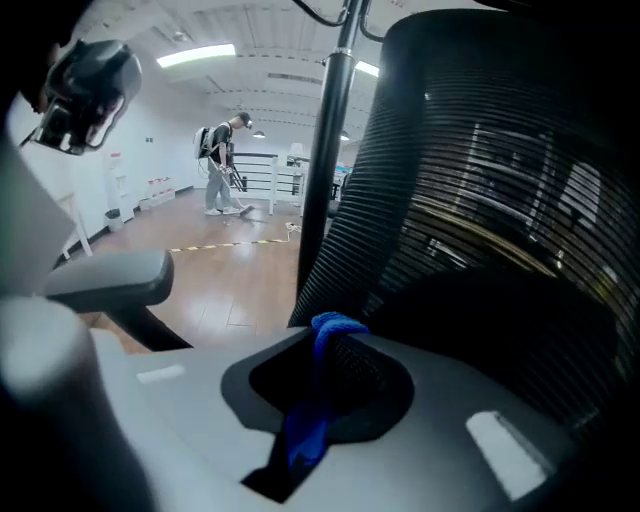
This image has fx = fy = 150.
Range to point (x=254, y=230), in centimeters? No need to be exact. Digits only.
179
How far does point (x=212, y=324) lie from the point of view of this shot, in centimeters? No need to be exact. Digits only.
70
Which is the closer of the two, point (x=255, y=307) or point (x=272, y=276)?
point (x=255, y=307)
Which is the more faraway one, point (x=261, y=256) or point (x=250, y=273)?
point (x=261, y=256)
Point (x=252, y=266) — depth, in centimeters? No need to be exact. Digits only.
119
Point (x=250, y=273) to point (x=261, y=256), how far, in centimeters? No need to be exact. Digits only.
25
